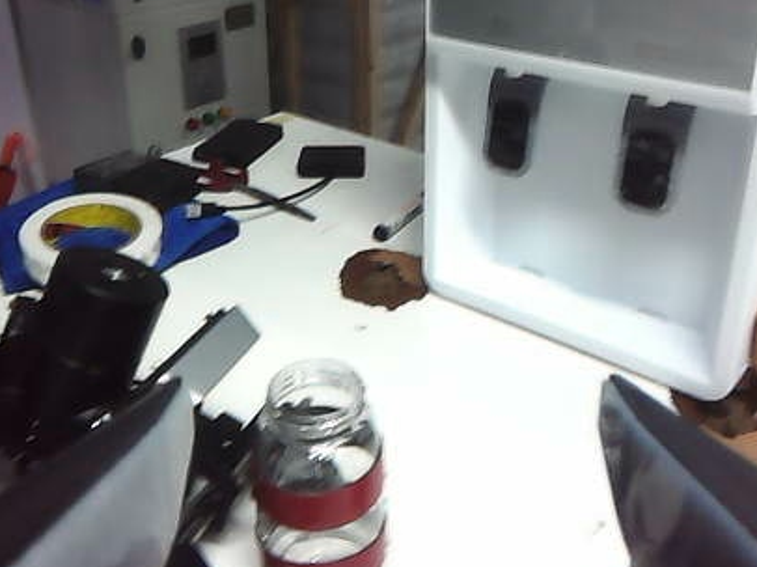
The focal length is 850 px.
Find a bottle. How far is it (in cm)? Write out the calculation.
Location: (317, 448)
Opposite edges: (254, 491), (381, 491)
Apparent span = 381 − 254 = 127 px
Actual span ≈ 5.9 cm
Distance = focal length × actual span / apparent span = 850 × 5.9 / 127 = 39.5 cm
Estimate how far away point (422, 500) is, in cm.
50.4
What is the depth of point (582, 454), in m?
0.54
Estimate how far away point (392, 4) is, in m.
2.42
